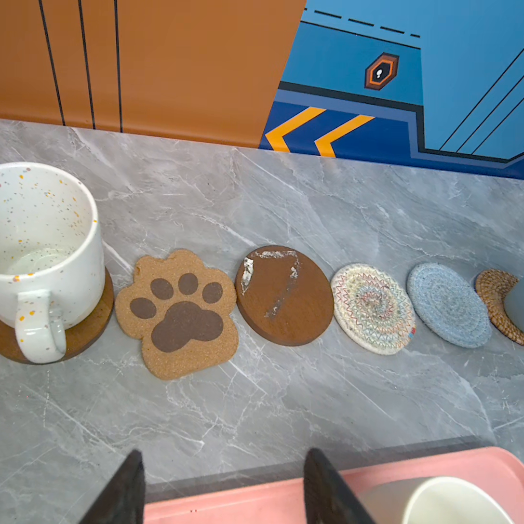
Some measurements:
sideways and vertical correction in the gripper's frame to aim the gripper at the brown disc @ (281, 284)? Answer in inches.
Right 2.5 in, down 2.6 in.
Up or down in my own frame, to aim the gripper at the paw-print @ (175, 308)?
Down.
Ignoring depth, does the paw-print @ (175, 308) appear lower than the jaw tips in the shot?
No.
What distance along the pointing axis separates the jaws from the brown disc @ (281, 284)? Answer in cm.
24.6 cm.
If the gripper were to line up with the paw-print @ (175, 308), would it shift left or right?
Left.
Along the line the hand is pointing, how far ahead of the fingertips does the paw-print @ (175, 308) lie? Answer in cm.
20.6 cm.
